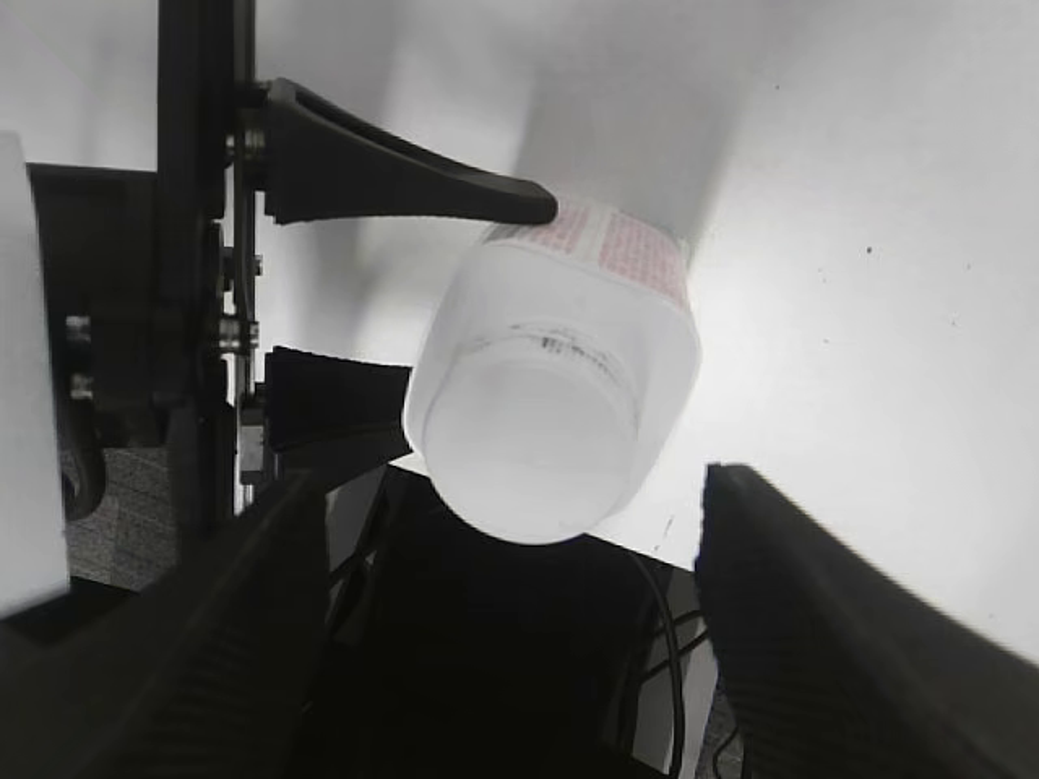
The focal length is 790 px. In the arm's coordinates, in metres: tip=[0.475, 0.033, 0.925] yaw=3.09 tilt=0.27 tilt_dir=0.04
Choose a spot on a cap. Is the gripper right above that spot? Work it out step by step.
Cap: pixel (544, 440)
Where the gripper would land: (548, 447)
Error right in the image: about 0.000 m
Error up in the image: about 0.001 m
Image right, in the arm's axes = (cos(yaw), sin(yaw)) = (cos(3.09), sin(3.09)) = (-0.999, 0.052)
Image up, in the arm's axes = (-sin(yaw), cos(yaw)) = (-0.052, -0.999)
Move = error right * image right + error up * image up = 0.000 * (-0.999, 0.052) + 0.001 * (-0.052, -0.999) = (0.000, -0.001) m
Target = tip + move = (0.475, 0.033) + (0.000, -0.001) = (0.475, 0.032) m
Length of the move = sqrt(0.000^2 + (-0.001)^2) = 0.001 m
Lined up (within 0.02 m)? 0.001 < 0.02, so yes
